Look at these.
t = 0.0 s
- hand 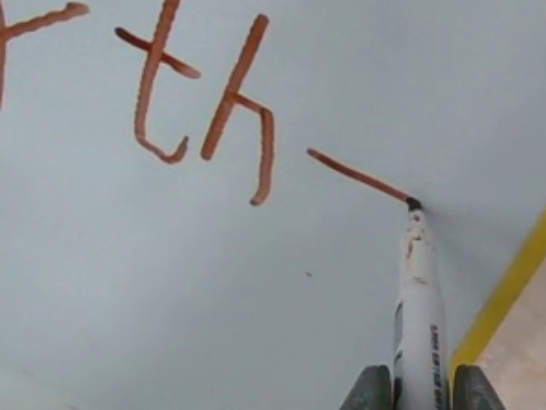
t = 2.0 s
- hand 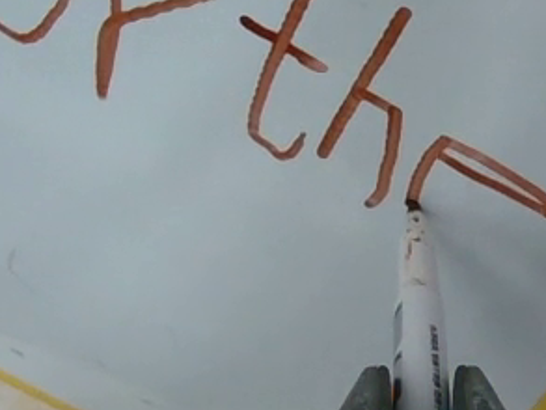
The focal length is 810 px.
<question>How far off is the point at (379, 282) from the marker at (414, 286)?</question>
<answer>5.3 centimetres</answer>
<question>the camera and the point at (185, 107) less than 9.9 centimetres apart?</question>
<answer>no</answer>
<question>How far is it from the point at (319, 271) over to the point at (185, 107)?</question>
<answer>5.3 centimetres</answer>
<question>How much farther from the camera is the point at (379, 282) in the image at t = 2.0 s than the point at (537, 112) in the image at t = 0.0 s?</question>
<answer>5.0 centimetres</answer>
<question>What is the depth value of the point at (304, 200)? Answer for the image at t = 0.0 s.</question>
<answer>20.0 centimetres</answer>
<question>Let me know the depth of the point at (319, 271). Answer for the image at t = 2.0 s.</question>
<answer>21.4 centimetres</answer>
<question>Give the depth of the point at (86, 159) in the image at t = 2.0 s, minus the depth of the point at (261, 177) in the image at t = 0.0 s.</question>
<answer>3.1 centimetres</answer>
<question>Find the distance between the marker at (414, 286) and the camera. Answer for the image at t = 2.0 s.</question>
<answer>15.3 centimetres</answer>
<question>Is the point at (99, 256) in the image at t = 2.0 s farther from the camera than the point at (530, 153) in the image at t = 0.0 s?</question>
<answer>yes</answer>
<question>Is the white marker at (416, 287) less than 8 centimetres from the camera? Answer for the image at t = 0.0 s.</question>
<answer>no</answer>
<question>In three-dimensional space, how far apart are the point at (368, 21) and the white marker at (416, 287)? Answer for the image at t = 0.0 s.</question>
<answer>5.4 centimetres</answer>
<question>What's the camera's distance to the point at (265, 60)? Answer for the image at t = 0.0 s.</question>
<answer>18.0 centimetres</answer>
